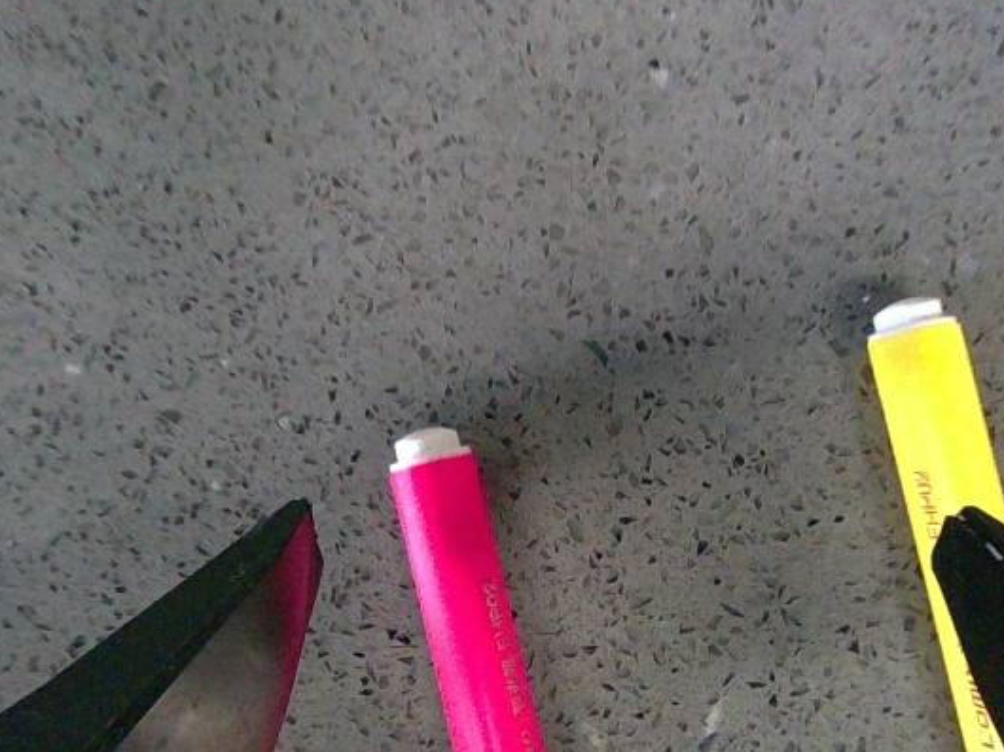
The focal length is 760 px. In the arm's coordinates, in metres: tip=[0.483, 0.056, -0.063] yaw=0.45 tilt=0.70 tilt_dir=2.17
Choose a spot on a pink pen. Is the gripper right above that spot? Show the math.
Pink pen: at (436, 476)
Spot straight below the gripper: (615, 510)
Offset right in the picture ~ -0.030 m
Offset up in the picture ~ 0.006 m
Picture right, in the arm's axes = (cos(yaw), sin(yaw)) = (cos(0.45), sin(0.45)) = (0.900, 0.435)
Picture up, in the arm's axes = (-sin(yaw), cos(yaw)) = (-0.435, 0.900)
Move = offset right * picture right + offset up * picture up = -0.030 * (0.900, 0.435) + 0.006 * (-0.435, 0.900) = (-0.030, -0.008) m
New position = tip + move = (0.483, 0.056) + (-0.030, -0.008) = (0.453, 0.048) m
Distance to move = sqrt((-0.030)**2 + (-0.008)**2) = 0.031 m
Lined up (within 0.02 m)? 0.031 >= 0.02, so no
